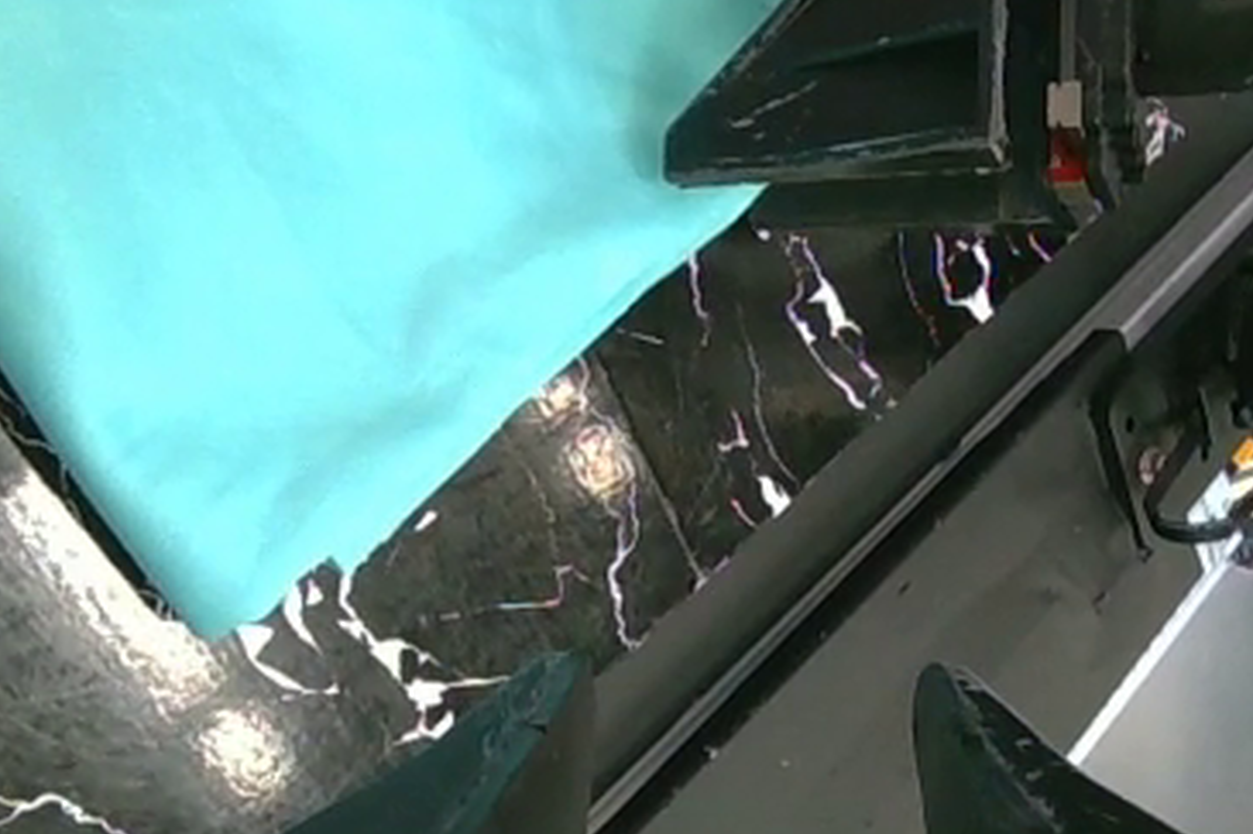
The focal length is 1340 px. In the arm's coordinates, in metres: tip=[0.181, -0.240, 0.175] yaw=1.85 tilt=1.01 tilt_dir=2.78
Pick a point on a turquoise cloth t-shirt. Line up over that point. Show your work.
Turquoise cloth t-shirt: at (259, 25)
Spot straight below the gripper: (235, 544)
Error right in the picture: about 0.009 m
Error up in the picture: about 0.096 m
Picture right, in the arm's axes = (cos(yaw), sin(yaw)) = (cos(1.85), sin(1.85)) = (-0.276, 0.961)
Picture up, in the arm's axes = (-sin(yaw), cos(yaw)) = (-0.961, -0.276)
Move = error right * picture right + error up * picture up = 0.009 * (-0.276, 0.961) + 0.096 * (-0.961, -0.276) = (-0.095, -0.018) m
New position = tip + move = (0.181, -0.240) + (-0.095, -0.018) = (0.086, -0.258) m
Length of the move = sqrt((-0.095)^2 + (-0.018)^2) = 0.097 m
Lined up before moving (within 0.02 m)? 0.097 >= 0.02, so no
